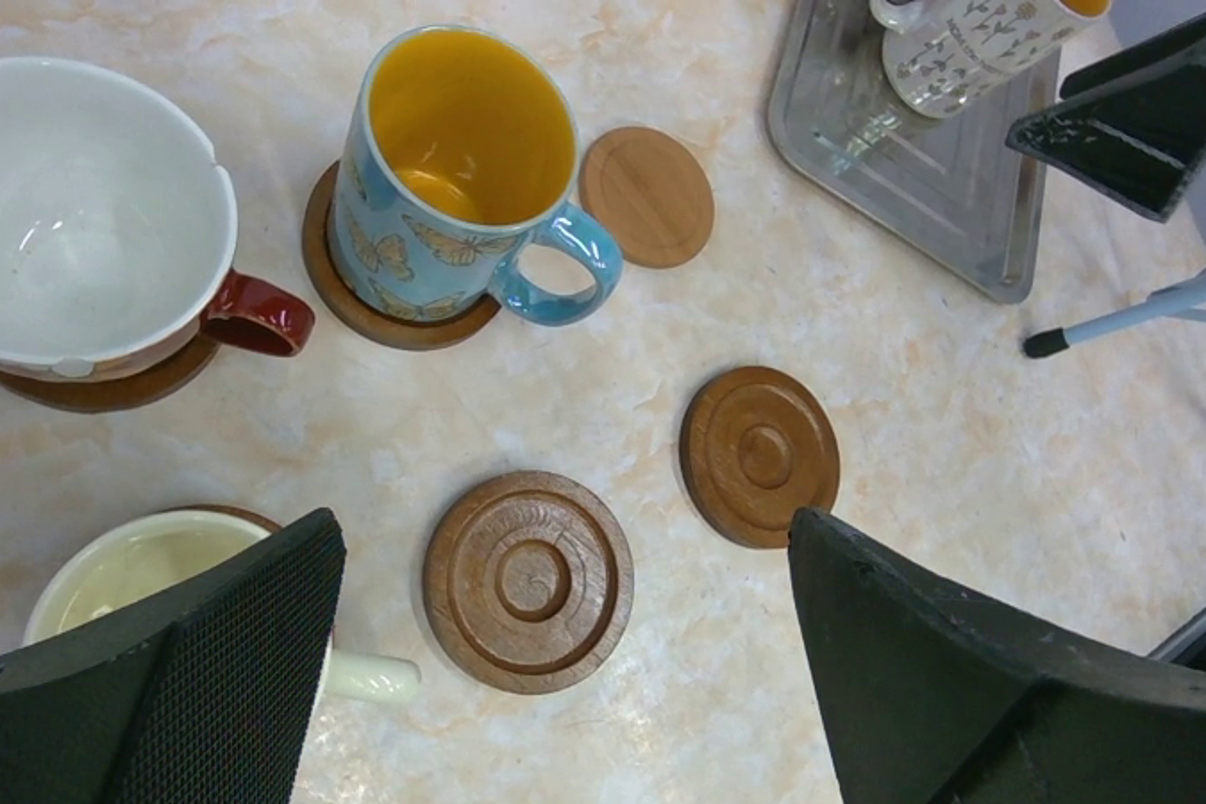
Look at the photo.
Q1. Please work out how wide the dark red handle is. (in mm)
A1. 36 mm

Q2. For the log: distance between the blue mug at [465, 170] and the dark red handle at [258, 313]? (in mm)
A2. 140 mm

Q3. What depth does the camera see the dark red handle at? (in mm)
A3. 286 mm

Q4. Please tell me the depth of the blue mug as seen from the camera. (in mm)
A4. 378 mm

